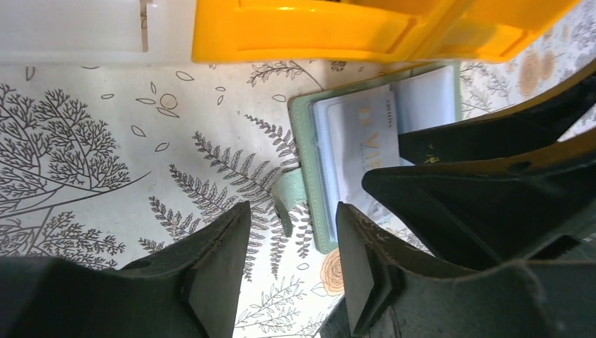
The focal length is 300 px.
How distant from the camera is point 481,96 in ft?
0.909

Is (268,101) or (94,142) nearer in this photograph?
(94,142)

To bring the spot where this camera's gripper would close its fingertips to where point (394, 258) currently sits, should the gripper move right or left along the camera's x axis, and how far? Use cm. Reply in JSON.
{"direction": "right", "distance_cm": 2.7}

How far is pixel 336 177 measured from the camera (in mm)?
194

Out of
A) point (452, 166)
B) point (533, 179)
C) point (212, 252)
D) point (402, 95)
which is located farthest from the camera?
point (402, 95)

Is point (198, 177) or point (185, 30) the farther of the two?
point (198, 177)

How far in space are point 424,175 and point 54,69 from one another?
16.7cm

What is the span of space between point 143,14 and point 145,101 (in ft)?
0.165

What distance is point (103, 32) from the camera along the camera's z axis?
9.4cm

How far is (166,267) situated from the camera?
0.225 ft

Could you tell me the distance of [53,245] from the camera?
127 mm

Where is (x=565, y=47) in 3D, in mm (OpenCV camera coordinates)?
(312, -146, 351)

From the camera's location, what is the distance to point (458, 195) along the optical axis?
14.2 cm

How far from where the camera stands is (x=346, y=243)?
12.1cm

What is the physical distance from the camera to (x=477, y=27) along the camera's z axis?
7.14 inches

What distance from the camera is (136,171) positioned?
139mm

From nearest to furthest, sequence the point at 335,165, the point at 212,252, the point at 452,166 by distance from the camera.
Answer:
the point at 212,252 < the point at 452,166 < the point at 335,165

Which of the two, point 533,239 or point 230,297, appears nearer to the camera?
point 230,297

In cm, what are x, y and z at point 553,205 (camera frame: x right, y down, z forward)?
(10.0, 1.3, 11.8)

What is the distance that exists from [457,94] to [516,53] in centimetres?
4.8

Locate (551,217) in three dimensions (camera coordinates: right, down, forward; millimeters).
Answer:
(101, 18, 120)

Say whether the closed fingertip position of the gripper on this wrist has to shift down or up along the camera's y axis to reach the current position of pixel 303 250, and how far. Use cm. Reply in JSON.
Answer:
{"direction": "down", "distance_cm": 3.2}

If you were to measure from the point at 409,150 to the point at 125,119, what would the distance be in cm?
17.3

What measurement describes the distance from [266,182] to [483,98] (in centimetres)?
22.9

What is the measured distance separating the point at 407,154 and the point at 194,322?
0.603ft

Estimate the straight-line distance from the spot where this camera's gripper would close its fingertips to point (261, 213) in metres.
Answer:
0.035

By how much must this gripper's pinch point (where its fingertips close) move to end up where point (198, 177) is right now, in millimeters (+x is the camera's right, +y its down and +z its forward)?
(-49, -16, 5)
